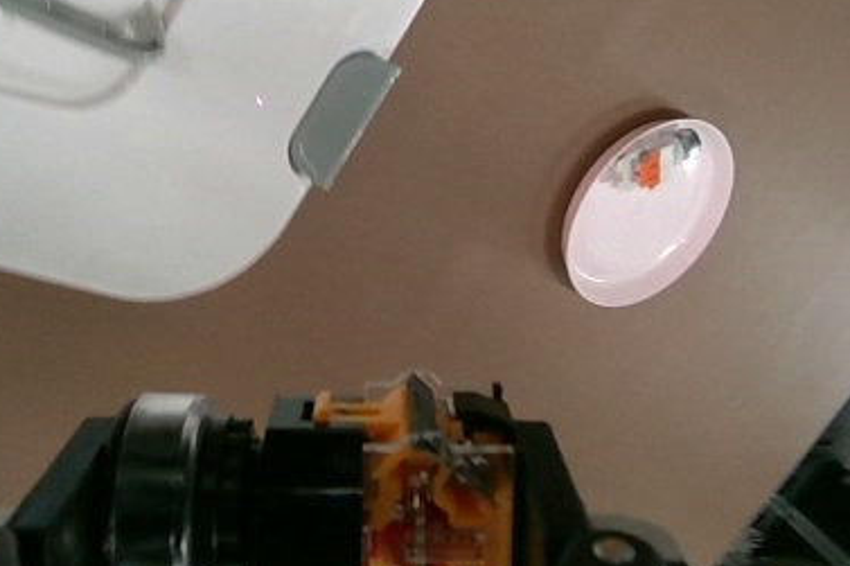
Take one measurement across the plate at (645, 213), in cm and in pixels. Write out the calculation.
True size ≈ 18.3 cm
Edge pixels: (573, 284), (723, 134)
Size in pixels = √((723 - 573)² + (284 - 134)²) = 212 px
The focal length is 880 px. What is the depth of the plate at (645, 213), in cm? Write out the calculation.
Depth = focal length · true size / size in pixels = 880 · 18.3 / 212 = 76.0 cm
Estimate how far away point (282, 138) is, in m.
0.382
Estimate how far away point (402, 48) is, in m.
0.577
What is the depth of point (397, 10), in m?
0.380
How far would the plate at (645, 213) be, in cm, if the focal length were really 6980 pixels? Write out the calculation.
Depth = focal length · true size / size in pixels = 6980 · 18.3 / 212 = 602.5 cm
